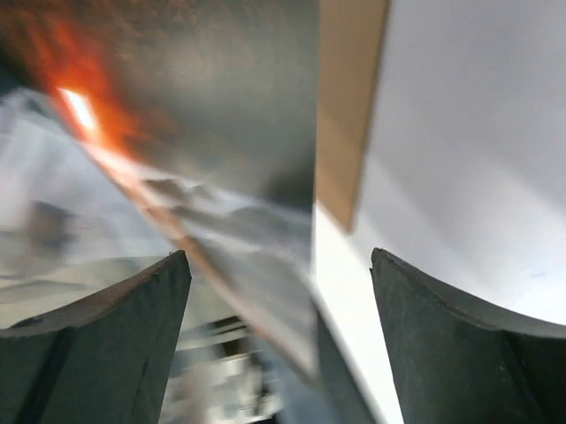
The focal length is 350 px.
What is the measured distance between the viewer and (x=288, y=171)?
132 millimetres

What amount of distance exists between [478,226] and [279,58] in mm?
178

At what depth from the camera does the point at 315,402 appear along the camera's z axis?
0.63 metres

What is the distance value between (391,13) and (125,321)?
0.895 feet

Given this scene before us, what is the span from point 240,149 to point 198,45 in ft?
0.14

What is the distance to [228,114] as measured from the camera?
0.13m

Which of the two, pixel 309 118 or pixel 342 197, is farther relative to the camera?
pixel 342 197

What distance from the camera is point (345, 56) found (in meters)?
0.32

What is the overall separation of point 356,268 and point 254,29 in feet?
1.02

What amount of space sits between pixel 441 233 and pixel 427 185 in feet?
0.12

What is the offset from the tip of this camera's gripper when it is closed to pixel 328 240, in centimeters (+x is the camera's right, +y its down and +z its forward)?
(5.8, 1.3, 29.1)

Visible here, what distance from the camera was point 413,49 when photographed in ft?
0.80

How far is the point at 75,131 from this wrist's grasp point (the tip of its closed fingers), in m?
0.15

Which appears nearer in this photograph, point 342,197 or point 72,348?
point 72,348

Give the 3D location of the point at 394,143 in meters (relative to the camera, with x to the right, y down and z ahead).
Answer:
(0.091, -0.060, 0.282)

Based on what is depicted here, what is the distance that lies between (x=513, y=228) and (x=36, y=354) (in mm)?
227

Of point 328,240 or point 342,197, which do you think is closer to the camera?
point 342,197

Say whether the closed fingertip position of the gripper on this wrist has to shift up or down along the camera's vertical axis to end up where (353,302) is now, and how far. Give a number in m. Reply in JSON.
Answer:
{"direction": "down", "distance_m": 0.085}

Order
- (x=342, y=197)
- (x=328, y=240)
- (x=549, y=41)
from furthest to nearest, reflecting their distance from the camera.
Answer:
(x=328, y=240) > (x=342, y=197) > (x=549, y=41)

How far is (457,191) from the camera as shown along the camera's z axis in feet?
0.76

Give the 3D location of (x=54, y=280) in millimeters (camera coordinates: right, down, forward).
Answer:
(-601, 167, 895)

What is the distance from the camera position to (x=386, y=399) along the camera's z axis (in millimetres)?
385

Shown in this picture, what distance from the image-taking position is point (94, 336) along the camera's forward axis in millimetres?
73

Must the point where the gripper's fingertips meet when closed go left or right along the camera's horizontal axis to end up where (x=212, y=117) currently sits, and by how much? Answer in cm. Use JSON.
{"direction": "left", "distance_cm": 2.7}

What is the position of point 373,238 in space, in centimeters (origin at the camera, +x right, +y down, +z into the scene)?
(8.9, 2.2, 34.2)

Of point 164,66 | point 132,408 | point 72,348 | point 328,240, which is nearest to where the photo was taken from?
point 72,348

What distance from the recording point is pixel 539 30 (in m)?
0.17
